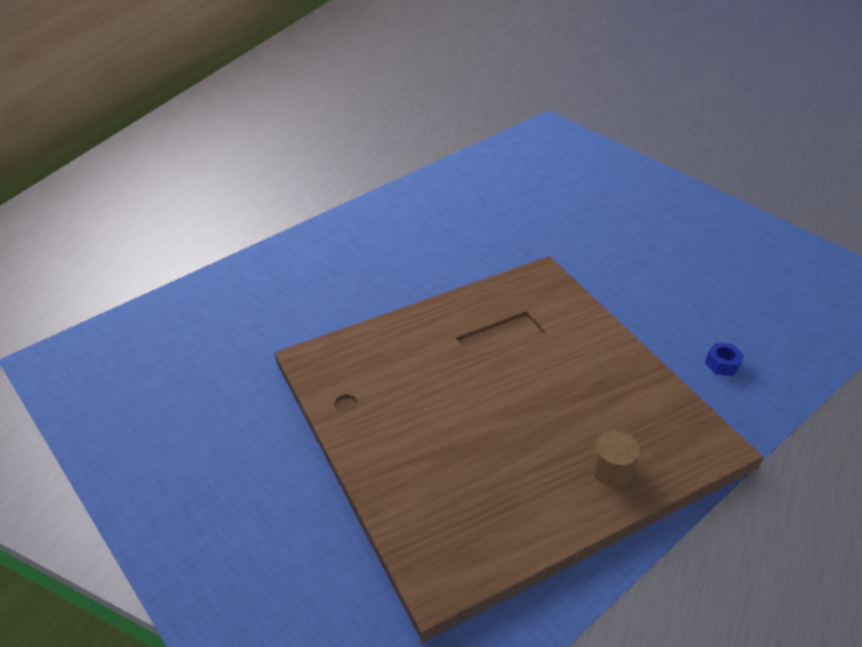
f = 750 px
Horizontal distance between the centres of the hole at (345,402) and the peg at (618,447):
16 centimetres
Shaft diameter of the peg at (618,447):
2 centimetres
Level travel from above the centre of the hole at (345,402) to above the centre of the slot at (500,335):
11 centimetres
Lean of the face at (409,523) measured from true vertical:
90 deg
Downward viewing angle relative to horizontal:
42 deg
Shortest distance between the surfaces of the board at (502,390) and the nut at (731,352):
3 centimetres
